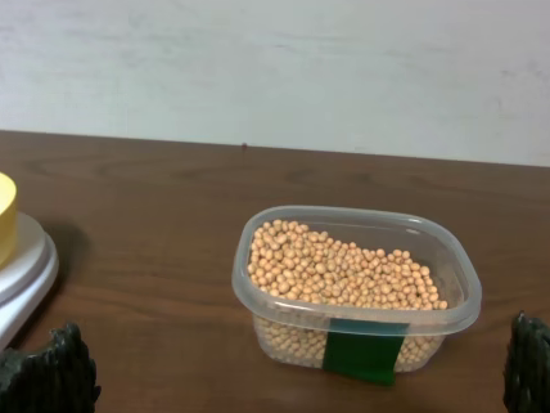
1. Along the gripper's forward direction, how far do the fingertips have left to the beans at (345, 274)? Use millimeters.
174 millimeters
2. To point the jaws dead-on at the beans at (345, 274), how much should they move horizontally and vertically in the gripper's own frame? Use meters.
0.04 meters right / 0.08 meters down
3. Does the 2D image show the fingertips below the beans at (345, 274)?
yes
